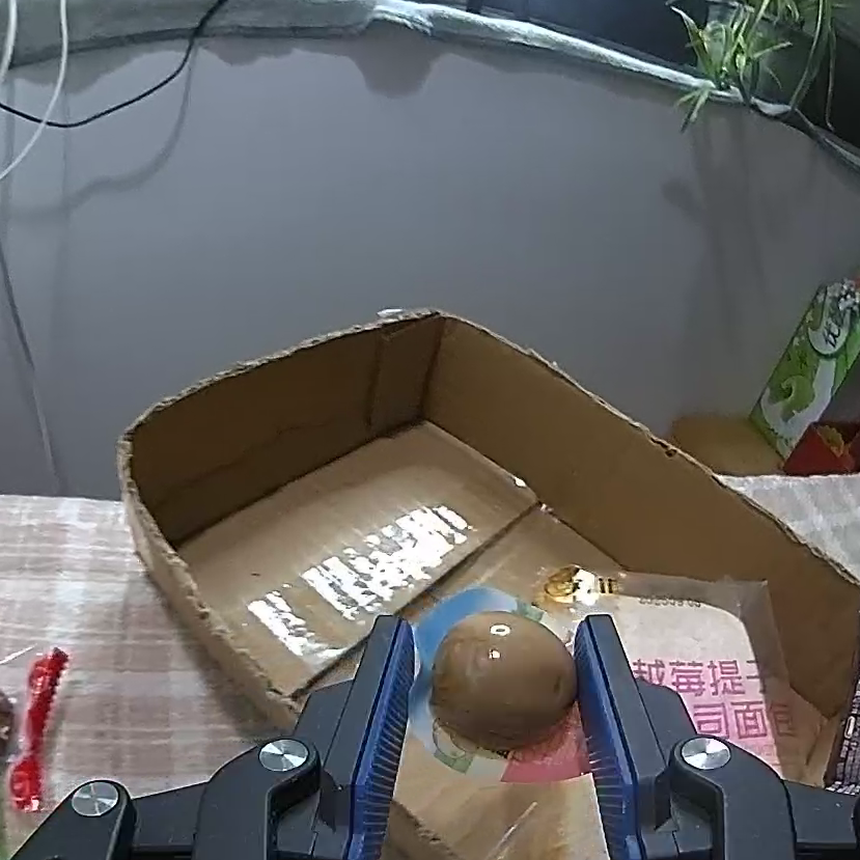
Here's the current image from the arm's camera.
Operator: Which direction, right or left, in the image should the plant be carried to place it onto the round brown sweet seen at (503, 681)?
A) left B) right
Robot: A)
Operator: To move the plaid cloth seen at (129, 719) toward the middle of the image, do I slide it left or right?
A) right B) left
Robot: A)
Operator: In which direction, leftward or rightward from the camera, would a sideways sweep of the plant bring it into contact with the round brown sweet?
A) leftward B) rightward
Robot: A)
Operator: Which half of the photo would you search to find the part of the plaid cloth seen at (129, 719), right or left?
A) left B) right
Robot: A)
